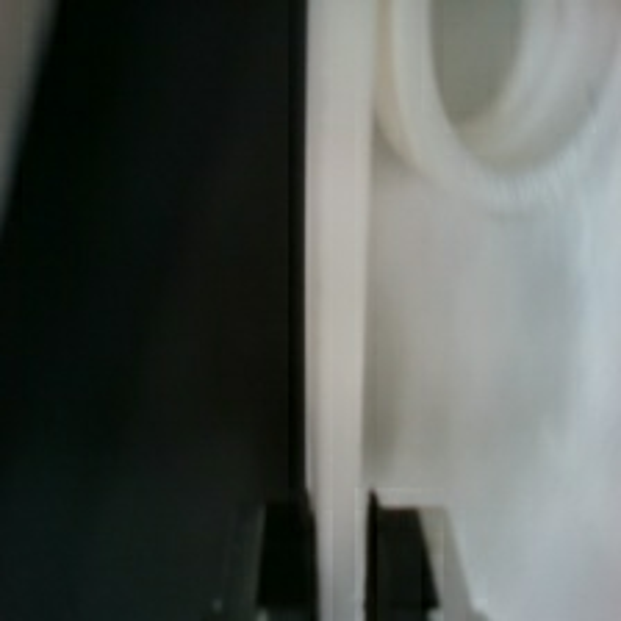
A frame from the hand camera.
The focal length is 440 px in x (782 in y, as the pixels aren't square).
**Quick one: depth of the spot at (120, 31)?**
Close to 4 in.

